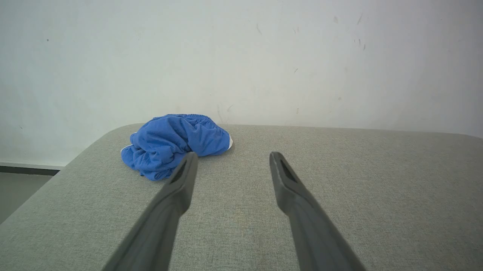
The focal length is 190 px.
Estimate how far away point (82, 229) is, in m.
0.239
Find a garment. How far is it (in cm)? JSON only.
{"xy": [175, 143], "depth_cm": 29.5}
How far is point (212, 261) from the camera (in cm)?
20.5
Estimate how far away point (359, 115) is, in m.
0.615
